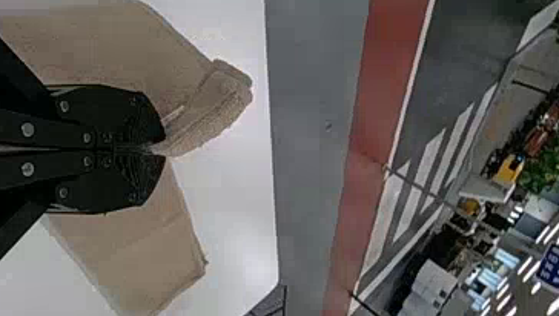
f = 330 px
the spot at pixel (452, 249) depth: 844 cm
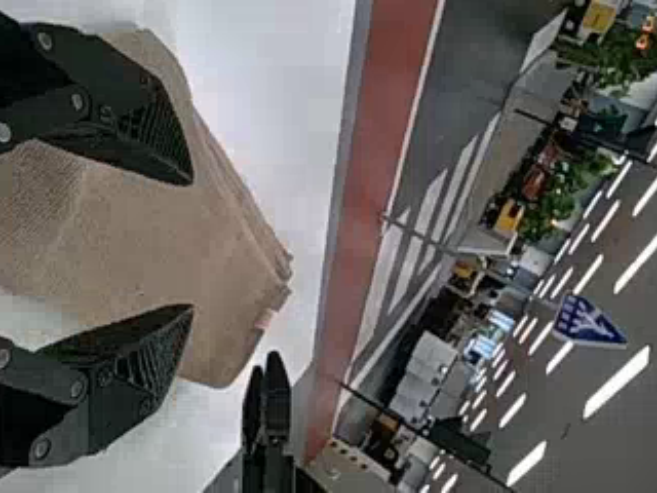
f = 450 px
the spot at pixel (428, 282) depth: 768 cm
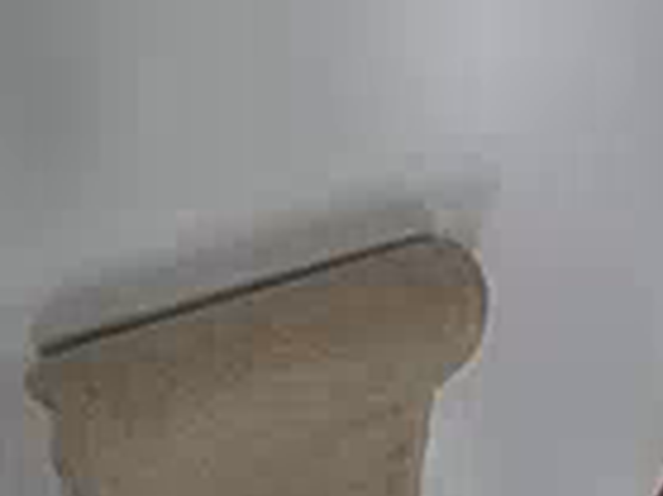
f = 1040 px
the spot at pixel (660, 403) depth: 65 cm
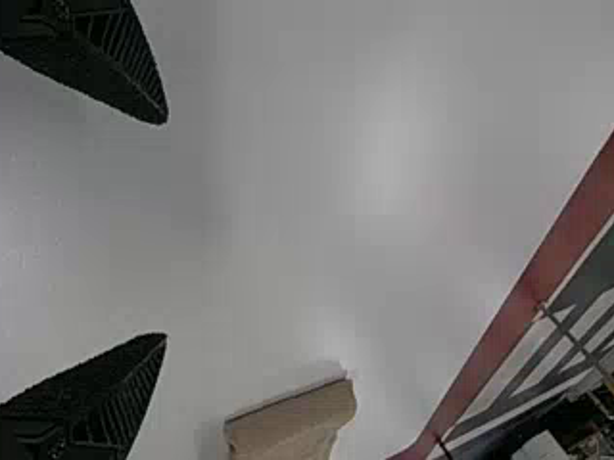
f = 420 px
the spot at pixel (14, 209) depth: 24 cm
